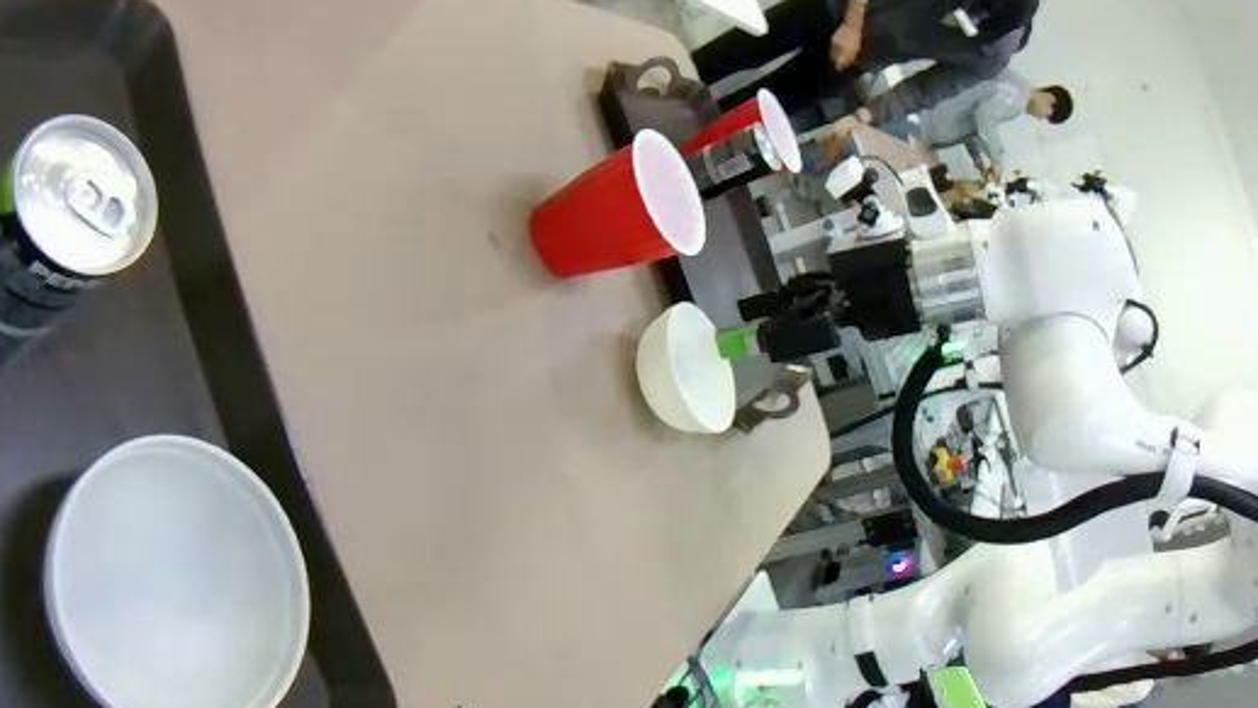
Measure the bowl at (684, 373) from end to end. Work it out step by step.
Physical size ≈ 11.3 cm
Endpoints: (686, 302), (686, 431)
Size in the image = 431 − 302 = 129 px
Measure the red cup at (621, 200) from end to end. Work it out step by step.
Physical size ≈ 12.9 cm
Endpoints: (530, 217), (695, 187)
Size in the image = √((695 − 530)² + (217 − 187)²) = 168 px
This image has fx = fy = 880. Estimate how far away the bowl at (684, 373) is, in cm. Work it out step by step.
Depth = focal length × physical size ÷ size in the image = 880 × 11.3 ÷ 129 = 77.1 cm
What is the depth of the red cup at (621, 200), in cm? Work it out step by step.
Depth = focal length × physical size ÷ size in the image = 880 × 12.9 ÷ 168 = 67.6 cm
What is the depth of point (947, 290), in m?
0.61
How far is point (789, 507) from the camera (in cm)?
102.5
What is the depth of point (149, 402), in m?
0.36
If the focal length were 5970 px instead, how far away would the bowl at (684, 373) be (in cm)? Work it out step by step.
Depth = focal length × physical size ÷ size in the image = 5970 × 11.3 ÷ 129 = 523.0 cm
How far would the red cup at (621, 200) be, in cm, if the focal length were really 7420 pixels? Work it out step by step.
Depth = focal length × physical size ÷ size in the image = 7420 × 12.9 ÷ 168 = 569.8 cm
